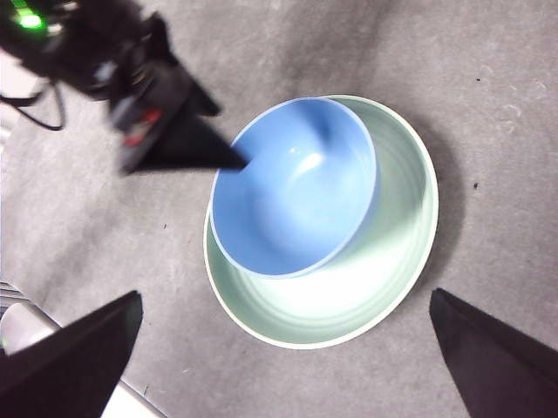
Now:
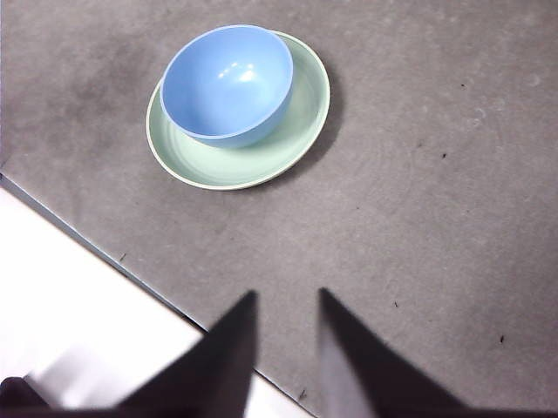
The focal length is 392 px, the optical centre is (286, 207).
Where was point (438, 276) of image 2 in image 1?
hidden
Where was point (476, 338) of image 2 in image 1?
out of view
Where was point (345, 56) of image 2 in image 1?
[325, 90]
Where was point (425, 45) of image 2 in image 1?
[417, 43]
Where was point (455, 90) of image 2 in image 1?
[470, 89]
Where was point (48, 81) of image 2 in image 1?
[67, 208]
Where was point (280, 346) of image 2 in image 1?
out of view
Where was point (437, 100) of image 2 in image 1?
[448, 111]
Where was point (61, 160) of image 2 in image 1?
[85, 288]
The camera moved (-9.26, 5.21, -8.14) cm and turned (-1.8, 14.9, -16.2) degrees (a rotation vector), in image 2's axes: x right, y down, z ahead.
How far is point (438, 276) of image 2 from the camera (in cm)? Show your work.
In image 1: hidden, so can't triangulate
Estimated depth ≈ 33.2 cm
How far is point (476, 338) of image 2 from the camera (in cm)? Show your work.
In image 1: out of view, so can't triangulate
Estimated depth ≈ 30.9 cm
